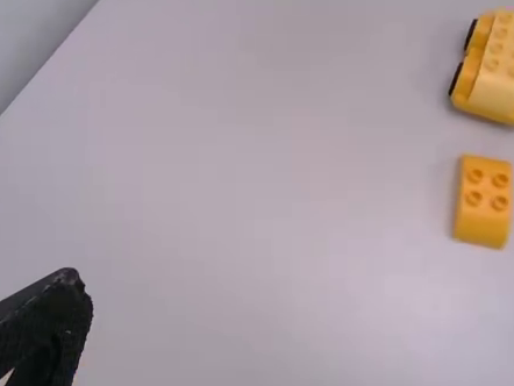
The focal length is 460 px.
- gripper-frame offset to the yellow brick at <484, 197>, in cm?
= 11.7 right, 9.5 down, 17.4 forward
